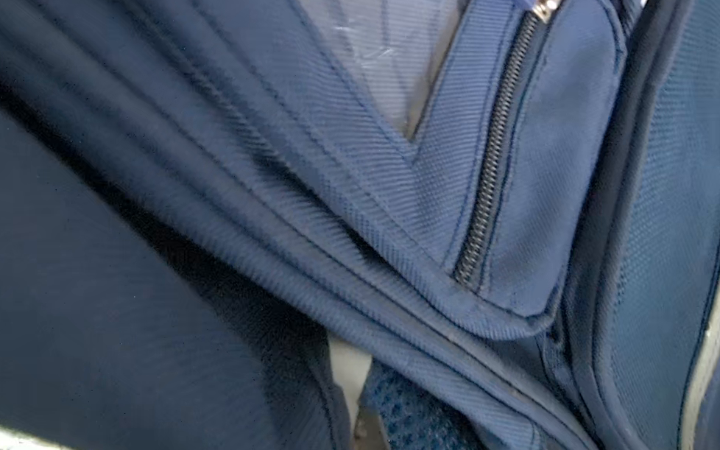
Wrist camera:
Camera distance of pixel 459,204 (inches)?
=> roughly 5.0in
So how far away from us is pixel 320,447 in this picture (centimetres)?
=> roughly 8.7cm
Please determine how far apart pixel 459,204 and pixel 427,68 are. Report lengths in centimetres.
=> roughly 3.3cm
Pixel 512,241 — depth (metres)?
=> roughly 0.136m
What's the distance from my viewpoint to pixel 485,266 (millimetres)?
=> roughly 130mm
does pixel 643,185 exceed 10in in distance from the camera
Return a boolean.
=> false
